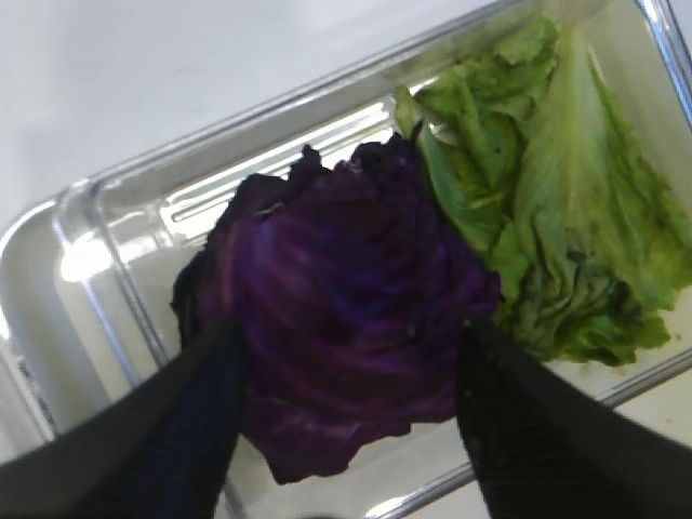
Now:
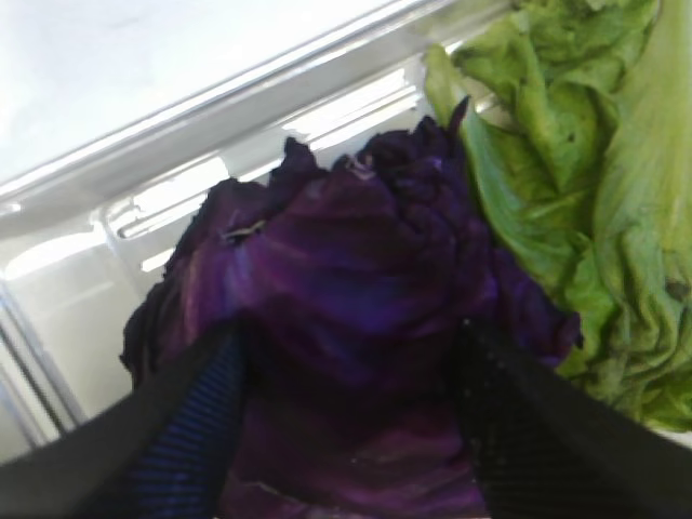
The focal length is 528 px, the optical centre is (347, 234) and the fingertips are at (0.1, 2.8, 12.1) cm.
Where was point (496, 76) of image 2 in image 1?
[445, 108]
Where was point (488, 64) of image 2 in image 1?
[439, 100]
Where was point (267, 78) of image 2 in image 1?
[287, 102]
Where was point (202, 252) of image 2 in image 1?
[237, 226]
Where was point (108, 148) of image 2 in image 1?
[174, 149]
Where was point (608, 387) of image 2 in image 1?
[527, 324]
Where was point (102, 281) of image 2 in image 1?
[158, 249]
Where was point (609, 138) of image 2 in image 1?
[523, 150]
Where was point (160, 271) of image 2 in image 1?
[203, 242]
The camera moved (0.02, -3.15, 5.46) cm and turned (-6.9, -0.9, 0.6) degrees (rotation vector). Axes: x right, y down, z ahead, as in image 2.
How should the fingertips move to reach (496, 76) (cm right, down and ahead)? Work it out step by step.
Same point in image 1: (445, 108)
Lens distortion: small
Without the rotation = (445, 108) rotated by (6.9, 0.9, -0.6) degrees = (456, 37)
Parallax in x = 456 − 496 = -40 px
Pixels from centre = 456 − 347 = 109 px
Depth = (focal length × move right − pixels from centre × move ahead) / parallax = (528 × 0.02 − 109 × 5.46) / (-40) = (10.56 − 595.14) / (-40) = -584.58 / (-40) = 14.6 cm
Right of the camera = (x − centre x) × depth / focal length = (496 − 347) × 14.6 / 528 = 4.1 cm
Down from the camera = (y − centre y) × depth / focal length = (76 − 234) × 14.6 / 528 = -4.4 cm
From the fingertips = (right, down, depth) − fingertips = (4.1, -4.4, 14.6) − (0.1, 2.8, 12.1) = (4.0, -7.2, 2.5) cm
Between the fingers? no
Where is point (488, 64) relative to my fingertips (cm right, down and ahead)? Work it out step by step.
Same point in image 1: (439, 100)
Lens distortion: small
Without the rotation = (439, 100) rotated by (6.9, 0.9, -0.6) degrees = (450, 28)
Parallax in x = 450 − 488 = -38 px
Pixels from centre = 450 − 347 = 103 px
Depth = (focal length × move right − pixels from centre × move ahead) / parallax = (528 × 0.02 − 103 × 5.46) / (-38) = (10.56 − 562.38) / (-38) = -551.82 / (-38) = 14.5 cm
Right of the camera = (x − centre x) × depth / focal length = (488 − 347) × 14.5 / 528 = 3.9 cm
Down from the camera = (y − centre y) × depth / focal length = (64 − 234) × 14.5 / 528 = -4.7 cm
From the fingertips = (right, down, depth) − fingertips = (3.9, -4.7, 14.5) − (0.1, 2.8, 12.1) = (3.8, -7.5, 2.4) cm
Between the fingers? no
